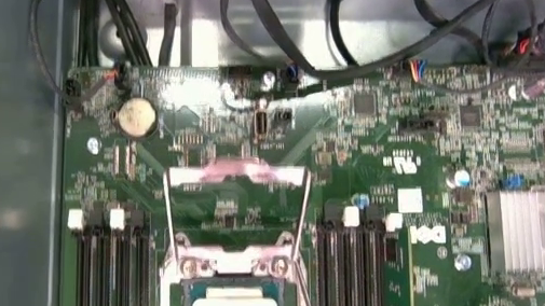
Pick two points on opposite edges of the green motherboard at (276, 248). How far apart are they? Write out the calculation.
Actual size ~ 23.0 cm
Edges: (62, 245), (507, 253)
Apparent size = sqrt((507 - 62)**2 + (253 - 245)**2) = 445 px
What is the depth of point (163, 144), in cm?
23.0
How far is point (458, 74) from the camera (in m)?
0.234
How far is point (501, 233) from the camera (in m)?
0.218
